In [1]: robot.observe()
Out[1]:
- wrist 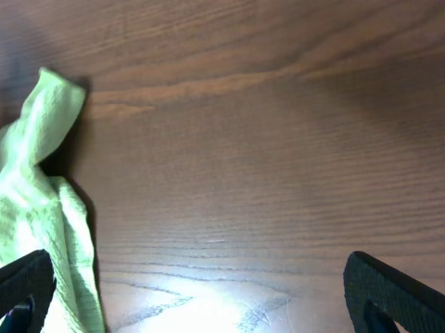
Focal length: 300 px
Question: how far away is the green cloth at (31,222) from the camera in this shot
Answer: 29.5 cm.

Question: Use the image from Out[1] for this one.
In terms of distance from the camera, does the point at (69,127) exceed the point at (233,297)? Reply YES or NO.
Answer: YES.

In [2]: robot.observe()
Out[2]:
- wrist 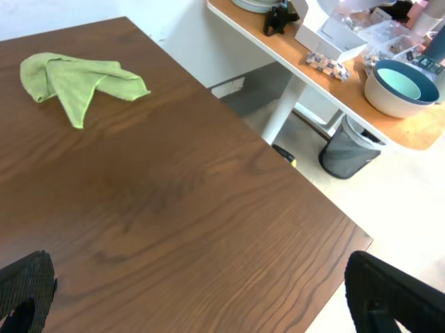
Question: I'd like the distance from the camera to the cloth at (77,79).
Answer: 55.4 cm.

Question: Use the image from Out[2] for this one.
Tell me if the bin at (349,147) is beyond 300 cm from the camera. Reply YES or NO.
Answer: NO.

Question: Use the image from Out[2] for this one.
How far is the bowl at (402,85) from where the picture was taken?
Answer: 85.8 cm.

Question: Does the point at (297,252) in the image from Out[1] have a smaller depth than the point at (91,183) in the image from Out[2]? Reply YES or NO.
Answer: YES.

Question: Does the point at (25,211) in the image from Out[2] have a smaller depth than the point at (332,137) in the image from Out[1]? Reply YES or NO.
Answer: NO.

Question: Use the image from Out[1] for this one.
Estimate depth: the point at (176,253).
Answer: 27.5 cm.

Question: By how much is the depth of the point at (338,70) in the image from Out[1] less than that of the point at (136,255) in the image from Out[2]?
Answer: 16.9 cm.

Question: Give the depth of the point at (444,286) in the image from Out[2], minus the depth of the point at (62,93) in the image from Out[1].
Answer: 128.5 cm.

